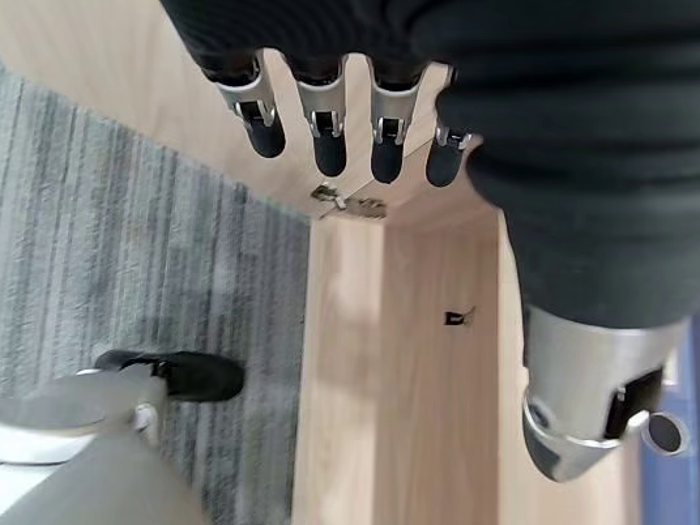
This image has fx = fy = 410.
[request] Distance from the surface at (x=649, y=494) to the surface at (x=212, y=15)? (in centimeters) Roughly is fine. Answer in JSON.
[reply] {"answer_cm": 35}
[request] Camera-to-surface at (x=444, y=95) range? (in centimeters) Roughly is fine. Answer in JSON.
[reply] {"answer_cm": 7}
[request] From this vantage point, how far off is the surface at (x=9, y=435)? (in centimeters) Roughly is fine. Answer in JSON.
[reply] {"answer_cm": 26}
[request] Can you measure the surface at (x=9, y=435) to the surface at (x=563, y=415)? (in centimeters) Roughly is fine. Answer in JSON.
[reply] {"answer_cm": 33}
[request] What depth would a depth sensor at the camera report for the surface at (x=649, y=494)? (in centimeters) Roughly is fine. Answer in JSON.
[reply] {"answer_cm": 26}
[request] Can you see whether the surface at (x=563, y=415) or the surface at (x=384, y=226) is farther from the camera? Answer in JSON.
[reply] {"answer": "surface at (x=384, y=226)"}
